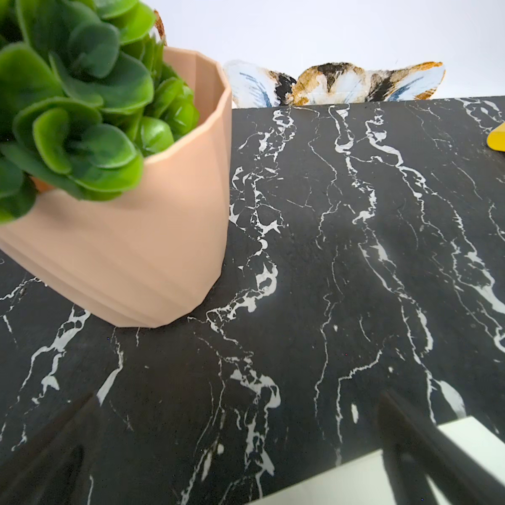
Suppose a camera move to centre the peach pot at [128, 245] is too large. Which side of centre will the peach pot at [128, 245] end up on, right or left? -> right
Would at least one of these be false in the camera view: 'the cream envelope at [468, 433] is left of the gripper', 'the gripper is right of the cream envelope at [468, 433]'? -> yes
